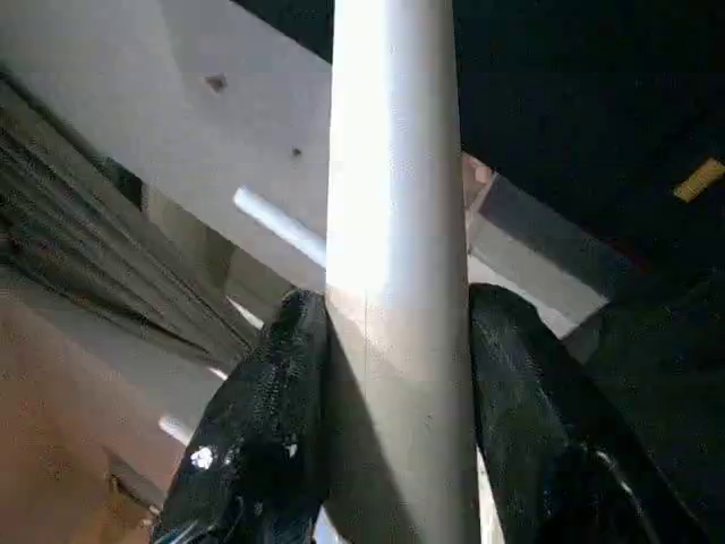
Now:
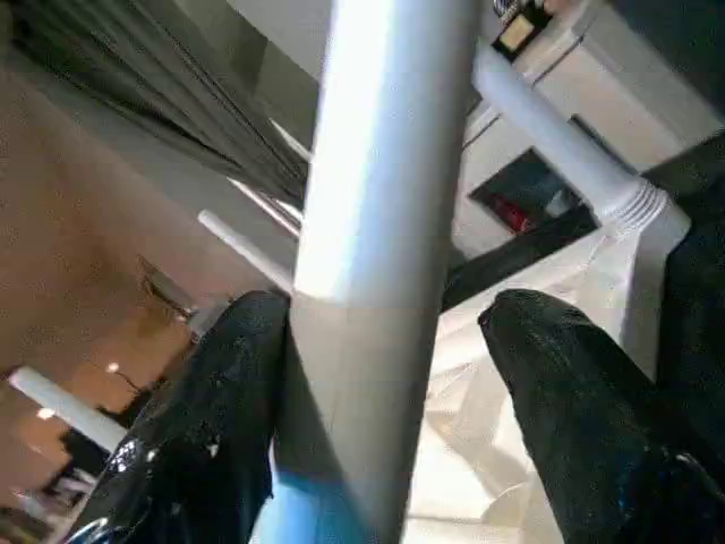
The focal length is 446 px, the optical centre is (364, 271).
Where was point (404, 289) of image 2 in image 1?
moved
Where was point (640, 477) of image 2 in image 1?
on the gripper
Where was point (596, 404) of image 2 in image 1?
on the gripper
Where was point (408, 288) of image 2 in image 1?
moved
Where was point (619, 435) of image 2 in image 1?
on the gripper
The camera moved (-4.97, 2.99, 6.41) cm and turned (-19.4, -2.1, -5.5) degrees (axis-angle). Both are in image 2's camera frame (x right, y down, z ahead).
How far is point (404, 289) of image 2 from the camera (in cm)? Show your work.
Match in image 1: it moved, so can't triangulate
Depth by eye ~ 7.7 cm
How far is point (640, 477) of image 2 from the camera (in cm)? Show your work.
Match in image 1: it moves with the camera, so can't triangulate
Depth by eye ~ 6.5 cm
